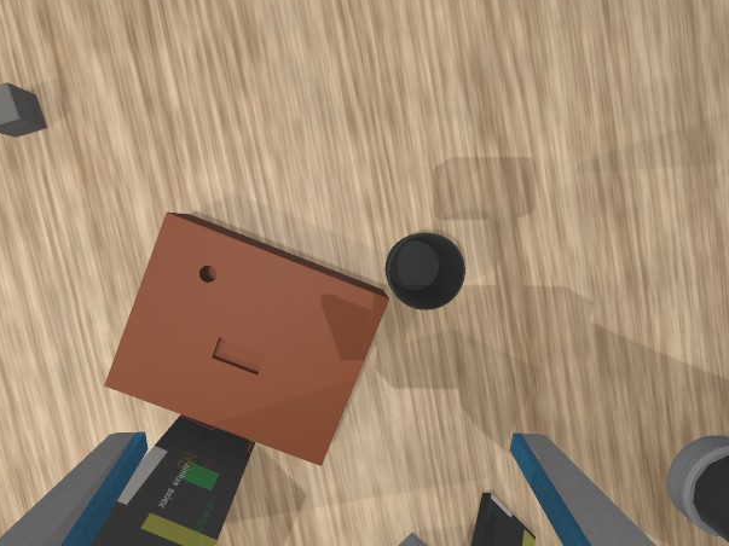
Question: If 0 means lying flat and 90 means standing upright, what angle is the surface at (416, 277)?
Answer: Roughly 0°

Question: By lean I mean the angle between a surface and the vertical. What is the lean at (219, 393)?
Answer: Roughly 90°

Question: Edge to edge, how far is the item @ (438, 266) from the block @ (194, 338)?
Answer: Roughly 0.2 inches

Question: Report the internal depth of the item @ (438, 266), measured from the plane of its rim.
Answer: Roughly 1.9 inches

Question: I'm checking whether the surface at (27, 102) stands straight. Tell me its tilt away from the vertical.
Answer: Roughly 0°

